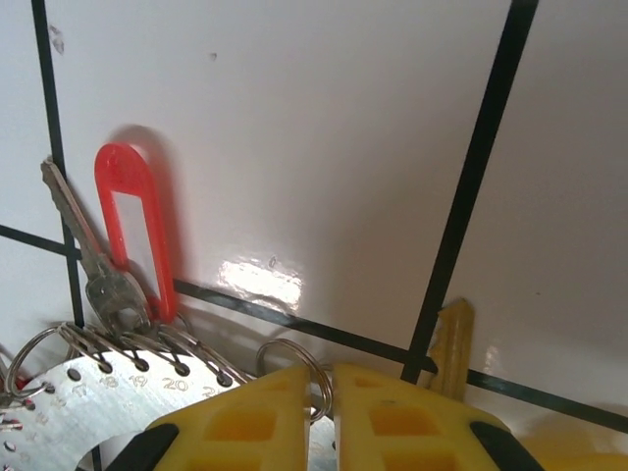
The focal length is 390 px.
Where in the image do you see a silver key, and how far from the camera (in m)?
(83,250), 0.107 m

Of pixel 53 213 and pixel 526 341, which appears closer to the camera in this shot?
pixel 526 341

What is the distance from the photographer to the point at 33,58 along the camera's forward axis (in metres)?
0.093

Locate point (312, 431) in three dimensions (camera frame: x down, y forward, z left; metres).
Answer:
(0.053, 0.106, 0.000)

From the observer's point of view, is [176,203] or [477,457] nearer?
[477,457]

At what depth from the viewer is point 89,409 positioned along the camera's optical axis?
12.7 centimetres

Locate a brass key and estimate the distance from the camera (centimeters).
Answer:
(451, 339), 8.4 centimeters

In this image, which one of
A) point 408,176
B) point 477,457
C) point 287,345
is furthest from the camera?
point 287,345

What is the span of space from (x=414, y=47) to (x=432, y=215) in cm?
3.1

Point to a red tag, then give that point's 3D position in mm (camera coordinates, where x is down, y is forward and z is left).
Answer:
(133, 221), at (-5, 101, 47)

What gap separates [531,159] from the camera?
6.8cm

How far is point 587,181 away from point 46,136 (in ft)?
0.403

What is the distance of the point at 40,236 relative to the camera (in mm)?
114

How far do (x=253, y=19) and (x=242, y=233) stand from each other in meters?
0.045

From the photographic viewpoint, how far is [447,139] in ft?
0.233

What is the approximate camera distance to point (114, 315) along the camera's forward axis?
11.3 cm

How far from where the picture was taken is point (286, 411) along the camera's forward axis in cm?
6.8

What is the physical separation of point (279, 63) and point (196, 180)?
3.3 cm

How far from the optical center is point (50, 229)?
0.112m

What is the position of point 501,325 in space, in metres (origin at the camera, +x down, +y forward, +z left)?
(0.018, 0.080, -0.039)
